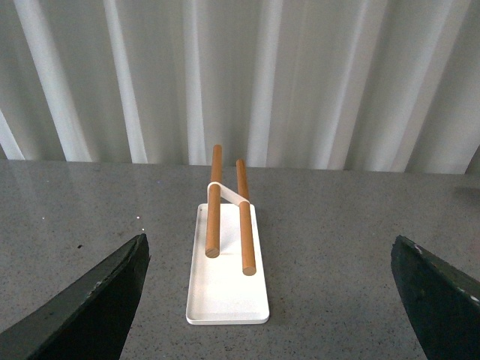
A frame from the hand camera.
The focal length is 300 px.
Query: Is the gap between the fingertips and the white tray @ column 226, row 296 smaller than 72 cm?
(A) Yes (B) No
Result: A
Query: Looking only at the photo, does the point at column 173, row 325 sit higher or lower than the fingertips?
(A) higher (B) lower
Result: B
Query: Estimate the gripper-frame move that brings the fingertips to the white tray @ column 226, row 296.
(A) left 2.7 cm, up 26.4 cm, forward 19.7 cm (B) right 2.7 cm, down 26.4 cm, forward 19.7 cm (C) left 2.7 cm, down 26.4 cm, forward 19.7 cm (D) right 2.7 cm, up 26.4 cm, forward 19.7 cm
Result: C
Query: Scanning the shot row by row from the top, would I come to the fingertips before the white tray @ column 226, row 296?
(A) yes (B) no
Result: A
